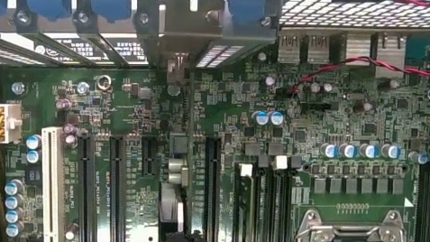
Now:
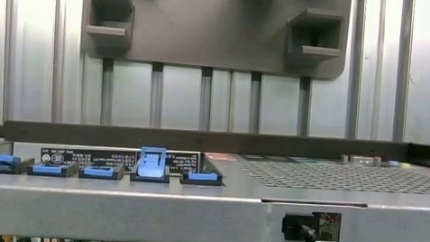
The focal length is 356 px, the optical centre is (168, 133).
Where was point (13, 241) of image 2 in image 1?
[6, 140]
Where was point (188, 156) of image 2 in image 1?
hidden
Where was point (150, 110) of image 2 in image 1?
out of view
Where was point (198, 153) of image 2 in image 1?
hidden
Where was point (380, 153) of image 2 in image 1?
out of view
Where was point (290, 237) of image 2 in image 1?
out of view
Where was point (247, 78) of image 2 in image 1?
out of view
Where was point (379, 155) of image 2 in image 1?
out of view
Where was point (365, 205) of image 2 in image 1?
out of view
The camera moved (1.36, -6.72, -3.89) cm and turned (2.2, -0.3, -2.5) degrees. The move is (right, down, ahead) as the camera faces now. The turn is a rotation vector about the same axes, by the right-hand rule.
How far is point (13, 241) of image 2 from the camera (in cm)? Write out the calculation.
Same point in image 1: (6, 140)
Lens distortion: small
With the camera's turn undone = (6, 140) rotated by (-2.2, 0.3, 2.5) degrees = (8, 147)
Parallax in y = 147 - 241 = -94 px
Pixels from centre = 147 - 133 = 14 px
Depth = (focal length · move down - pixels from centre · move ahead) / parallax = (356 · (-6.72) - 14 · (-3.89)) / (-94) = (-2392.32 - (-54.46)) / (-94) = -2337.86 / (-94) = 24.9 cm
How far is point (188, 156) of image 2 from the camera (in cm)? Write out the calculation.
Same point in image 1: hidden, so can't triangulate
Estimated depth ≈ 26.8 cm
